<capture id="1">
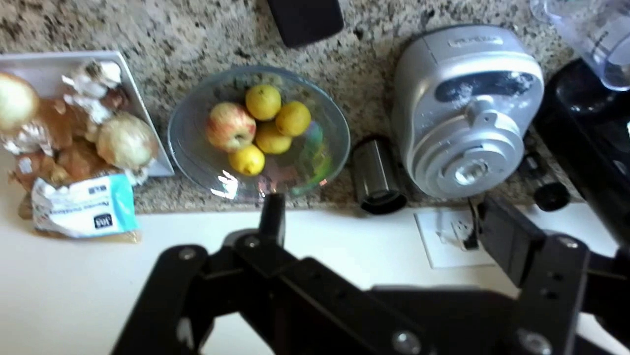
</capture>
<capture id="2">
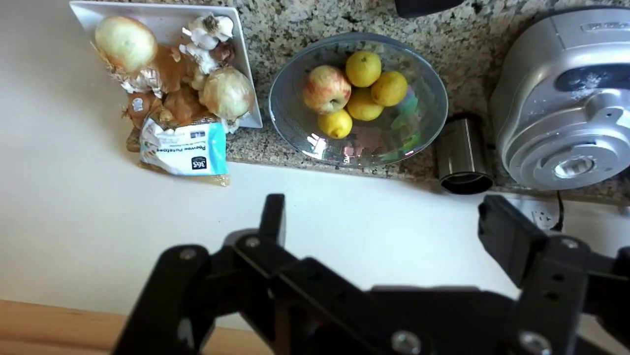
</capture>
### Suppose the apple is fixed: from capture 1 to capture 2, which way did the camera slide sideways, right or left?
Left.

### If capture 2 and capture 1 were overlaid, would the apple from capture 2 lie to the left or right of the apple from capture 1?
Right.

